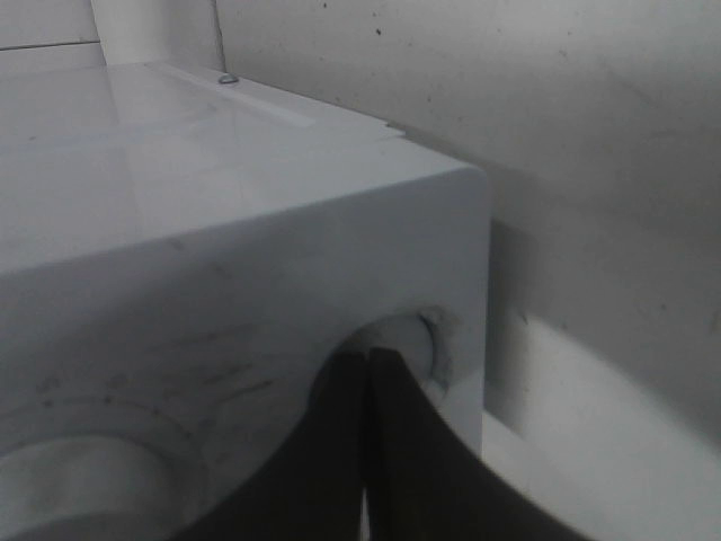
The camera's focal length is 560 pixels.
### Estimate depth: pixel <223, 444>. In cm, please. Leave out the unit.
10.2

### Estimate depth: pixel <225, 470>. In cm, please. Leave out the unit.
10.3

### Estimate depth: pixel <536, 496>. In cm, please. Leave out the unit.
15.7

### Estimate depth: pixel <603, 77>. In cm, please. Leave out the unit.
10.8

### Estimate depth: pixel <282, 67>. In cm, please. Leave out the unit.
25.4

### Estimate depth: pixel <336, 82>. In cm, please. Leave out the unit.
20.9

